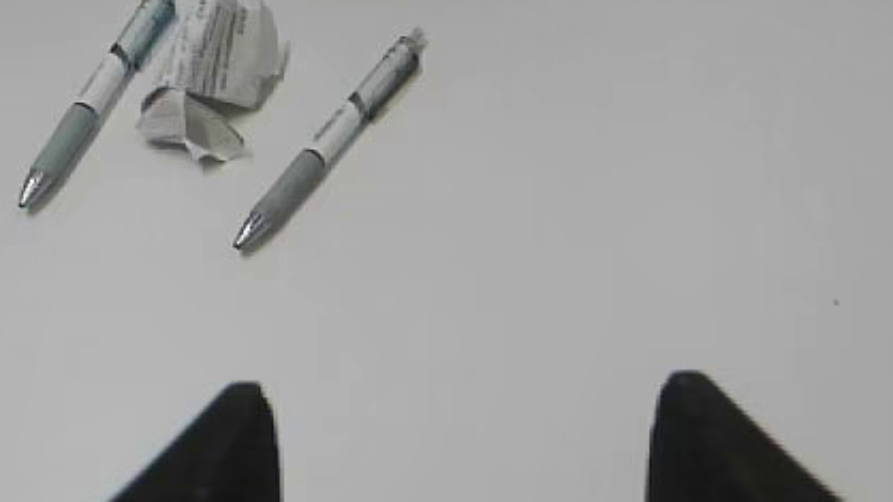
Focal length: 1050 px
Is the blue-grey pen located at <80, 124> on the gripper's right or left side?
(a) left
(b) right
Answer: a
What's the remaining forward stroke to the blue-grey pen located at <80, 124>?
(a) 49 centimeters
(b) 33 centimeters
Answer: b
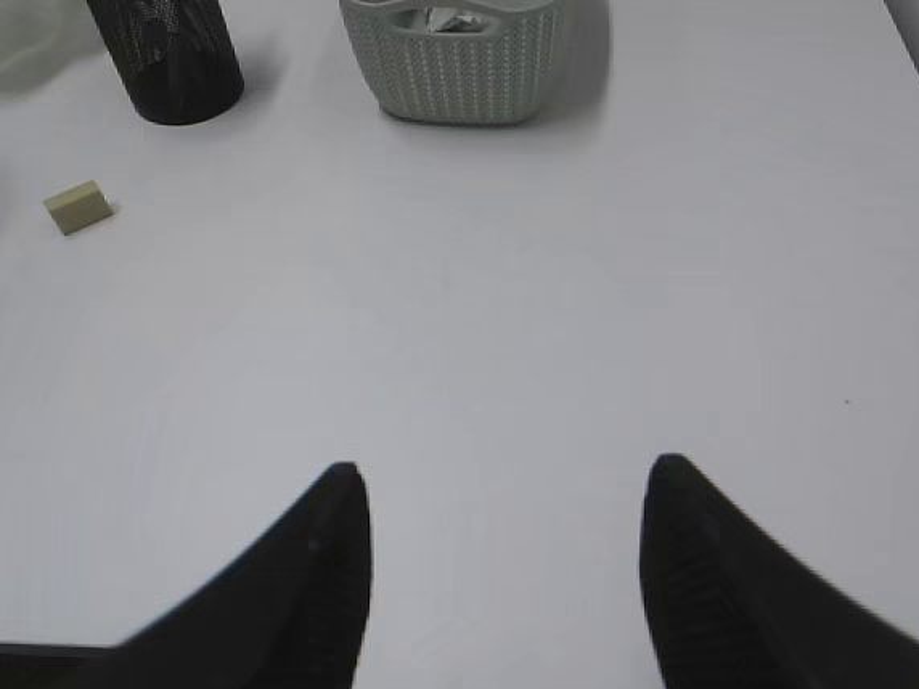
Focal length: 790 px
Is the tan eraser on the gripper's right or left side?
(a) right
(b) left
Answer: b
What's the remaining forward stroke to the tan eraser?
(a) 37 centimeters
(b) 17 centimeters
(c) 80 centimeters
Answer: a
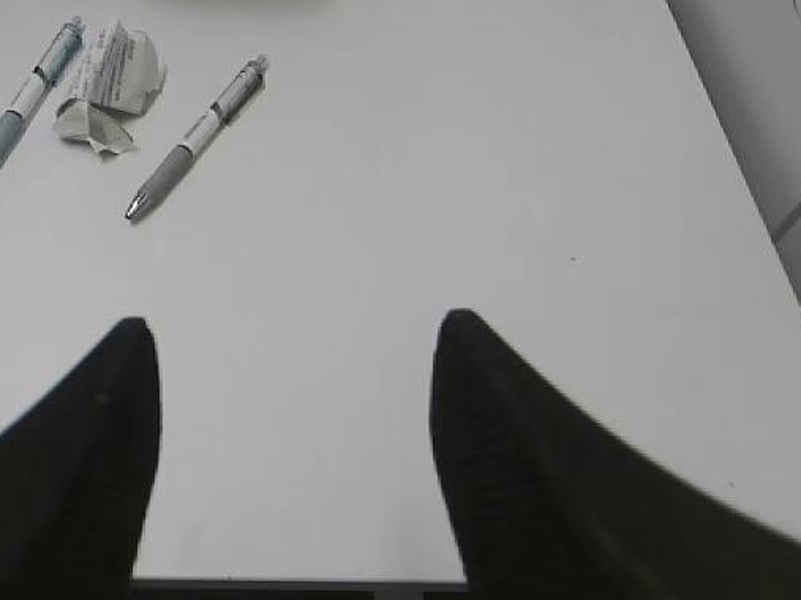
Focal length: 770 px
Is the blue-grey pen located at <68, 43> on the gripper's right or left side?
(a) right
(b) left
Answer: b
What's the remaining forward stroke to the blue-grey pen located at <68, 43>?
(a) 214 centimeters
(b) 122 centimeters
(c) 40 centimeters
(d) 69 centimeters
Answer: c
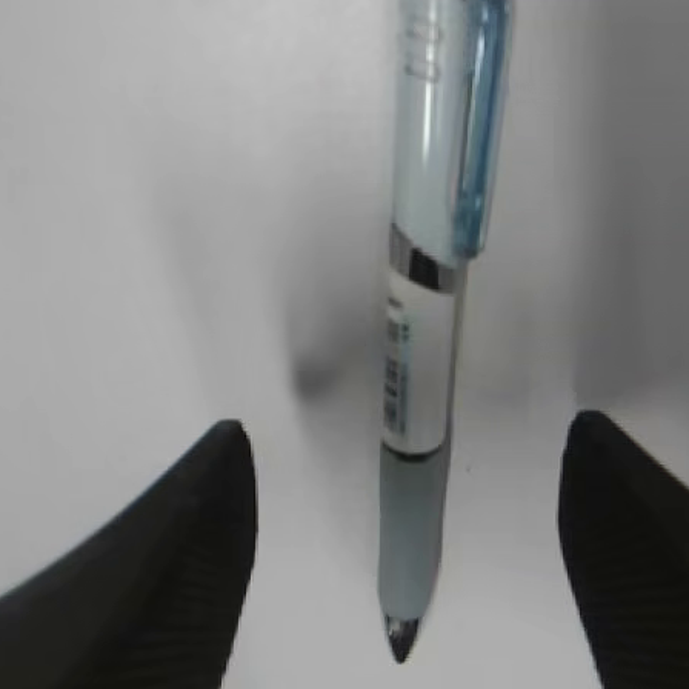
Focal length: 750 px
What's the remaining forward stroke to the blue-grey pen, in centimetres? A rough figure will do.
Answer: 1 centimeter
